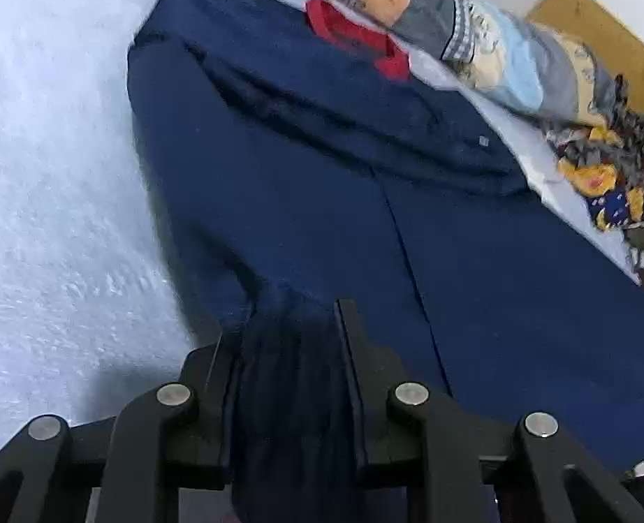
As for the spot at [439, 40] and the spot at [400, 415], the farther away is the spot at [439, 40].
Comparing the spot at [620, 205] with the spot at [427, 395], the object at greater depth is the spot at [620, 205].
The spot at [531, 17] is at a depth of 128.5 cm.
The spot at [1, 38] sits 23.7 cm from the camera.
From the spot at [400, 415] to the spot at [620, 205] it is 99.0 cm.
